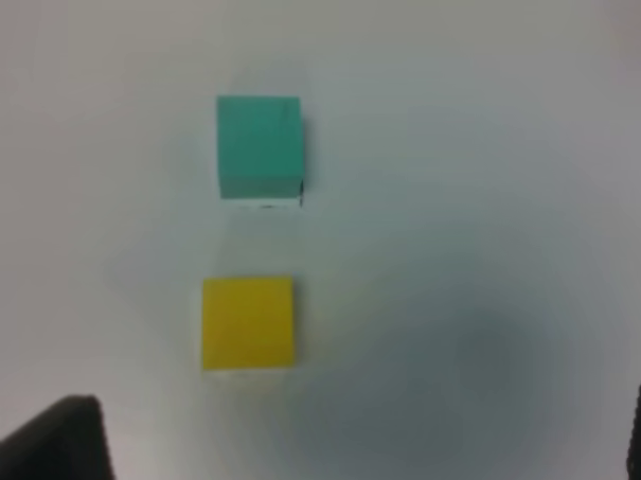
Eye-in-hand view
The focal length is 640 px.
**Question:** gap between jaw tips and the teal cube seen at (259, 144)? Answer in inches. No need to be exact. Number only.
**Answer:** 8

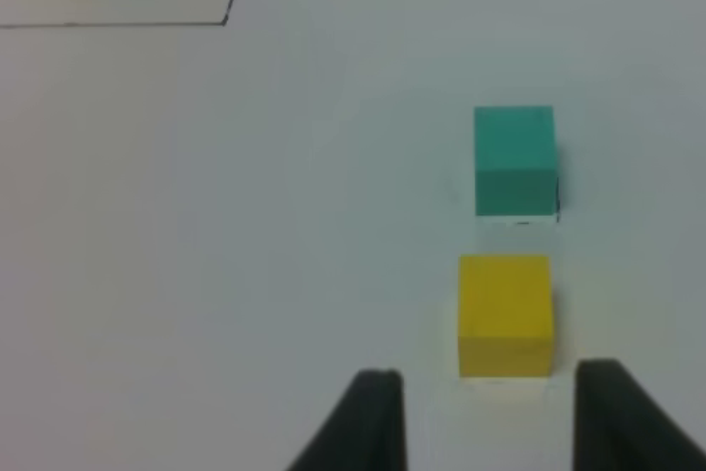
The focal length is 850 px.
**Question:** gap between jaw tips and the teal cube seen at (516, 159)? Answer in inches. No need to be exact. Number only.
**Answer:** 12

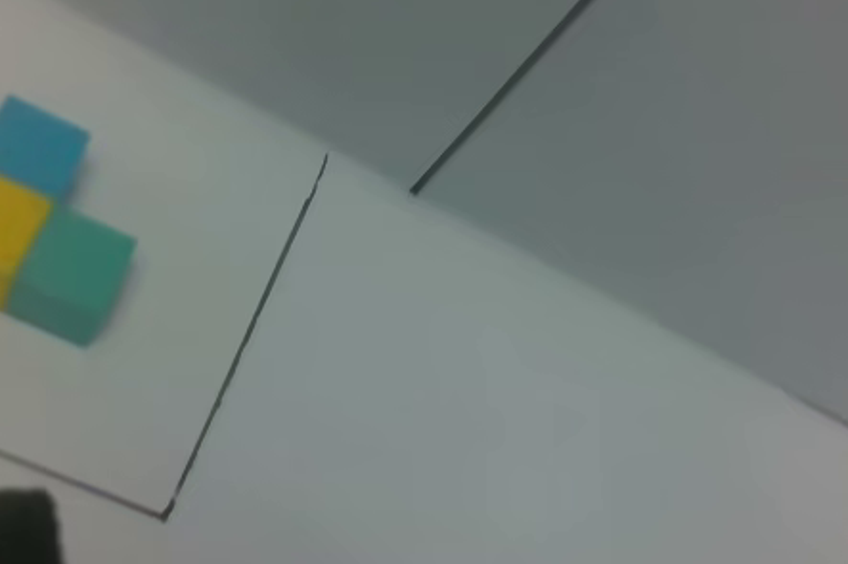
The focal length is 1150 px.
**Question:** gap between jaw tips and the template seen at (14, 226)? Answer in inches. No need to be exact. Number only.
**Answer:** 16

